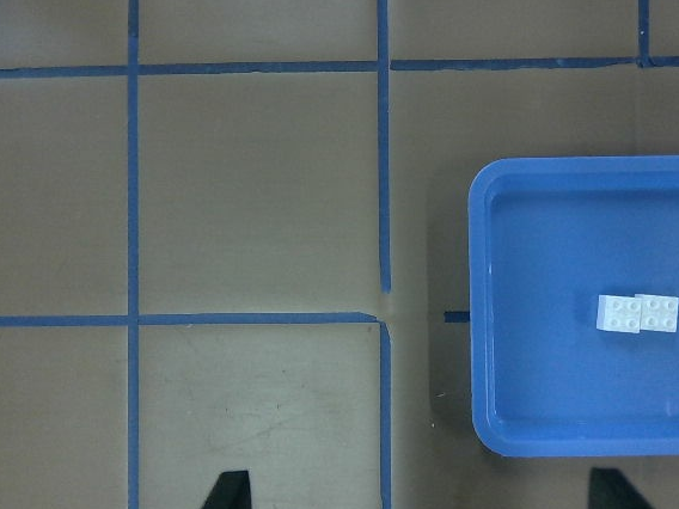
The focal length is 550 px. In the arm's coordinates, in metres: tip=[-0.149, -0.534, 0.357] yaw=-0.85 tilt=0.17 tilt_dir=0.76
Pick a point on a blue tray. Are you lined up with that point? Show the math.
Blue tray: pixel (572, 230)
Where the gripper would land: (399, 357)
Offset right in the image ≈ 0.165 m
Offset up in the image ≈ 0.118 m
Image right, in the arm's axes = (cos(yaw), sin(yaw)) = (cos(-0.85), sin(-0.85)) = (0.660, -0.751)
Image up, in the arm's axes = (-sin(yaw), cos(yaw)) = (0.751, 0.660)
Move = offset right × image right + offset up × image up = 0.165 × (0.660, -0.751) + 0.118 × (0.751, 0.660) = (0.198, -0.046) m
Goal = tip + move = (-0.149, -0.534) + (0.198, -0.046) = (0.049, -0.580) m
Length of the move = √(0.198² + (-0.046)²) = 0.203 m
Lined up (within 0.02 m)? 0.203 ≥ 0.02, so no
